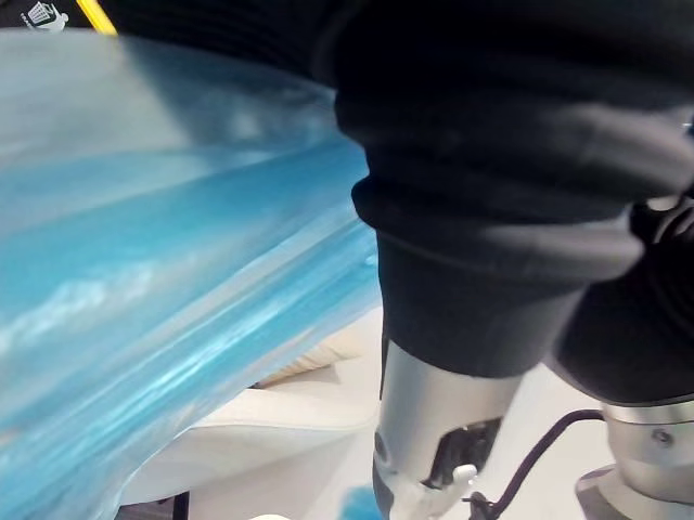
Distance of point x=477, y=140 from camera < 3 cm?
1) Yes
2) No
2) No

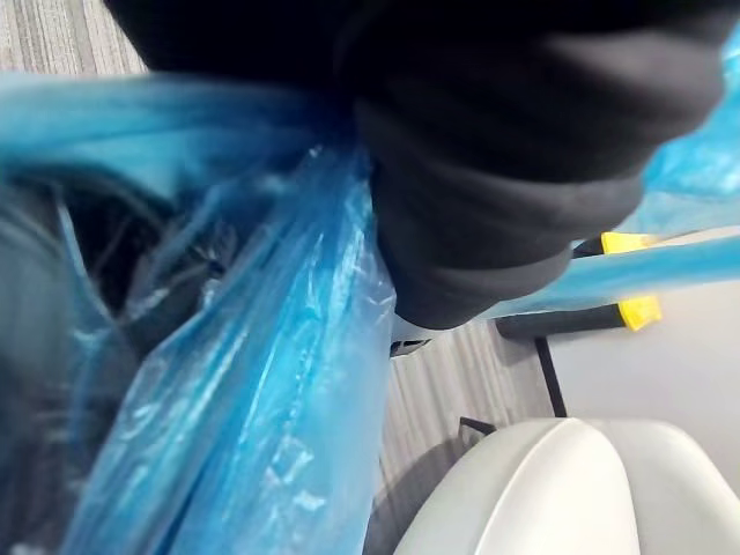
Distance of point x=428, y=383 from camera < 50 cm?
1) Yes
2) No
2) No

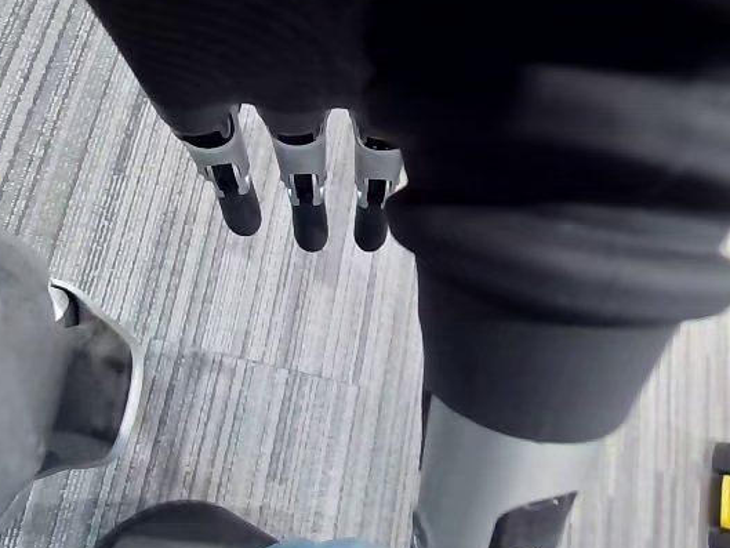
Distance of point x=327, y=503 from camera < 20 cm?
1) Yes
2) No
2) No

